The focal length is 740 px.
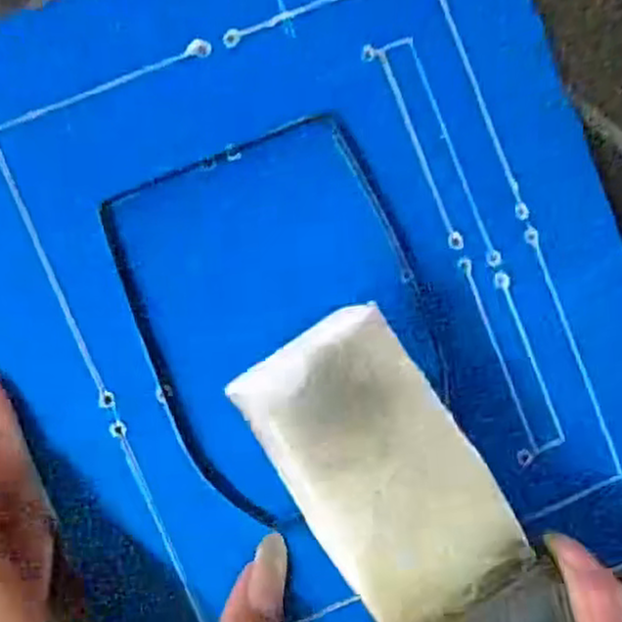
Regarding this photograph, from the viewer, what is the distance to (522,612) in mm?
199

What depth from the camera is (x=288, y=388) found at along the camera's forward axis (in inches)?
7.42

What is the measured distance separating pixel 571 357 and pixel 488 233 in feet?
0.165

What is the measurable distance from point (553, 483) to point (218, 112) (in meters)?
0.163

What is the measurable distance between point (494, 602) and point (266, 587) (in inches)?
2.72

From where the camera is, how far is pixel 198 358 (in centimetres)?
23.7

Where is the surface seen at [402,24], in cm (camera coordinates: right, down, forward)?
(2.8, -8.8, 26.2)

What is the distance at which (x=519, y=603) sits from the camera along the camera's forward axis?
0.199 m

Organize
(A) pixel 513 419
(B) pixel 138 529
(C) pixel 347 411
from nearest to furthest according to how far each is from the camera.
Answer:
1. (C) pixel 347 411
2. (B) pixel 138 529
3. (A) pixel 513 419

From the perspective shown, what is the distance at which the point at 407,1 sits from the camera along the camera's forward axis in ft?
0.862

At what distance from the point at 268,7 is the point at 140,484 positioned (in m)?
0.157

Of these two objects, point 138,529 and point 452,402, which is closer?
point 138,529

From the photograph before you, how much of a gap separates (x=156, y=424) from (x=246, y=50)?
0.122 meters

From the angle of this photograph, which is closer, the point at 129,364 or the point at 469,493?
the point at 469,493

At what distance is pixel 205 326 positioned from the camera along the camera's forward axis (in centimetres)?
24.0

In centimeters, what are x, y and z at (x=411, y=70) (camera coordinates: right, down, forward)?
(3.1, -7.4, 26.0)

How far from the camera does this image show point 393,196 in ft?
0.838

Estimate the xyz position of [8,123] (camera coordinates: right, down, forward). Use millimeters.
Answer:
(-93, -55, 238)

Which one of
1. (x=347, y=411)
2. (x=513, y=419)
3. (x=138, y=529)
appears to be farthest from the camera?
(x=513, y=419)

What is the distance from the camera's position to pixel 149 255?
0.237 metres

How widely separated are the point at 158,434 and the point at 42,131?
3.91 inches

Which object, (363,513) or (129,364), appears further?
(129,364)

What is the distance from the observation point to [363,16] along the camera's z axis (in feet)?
0.853
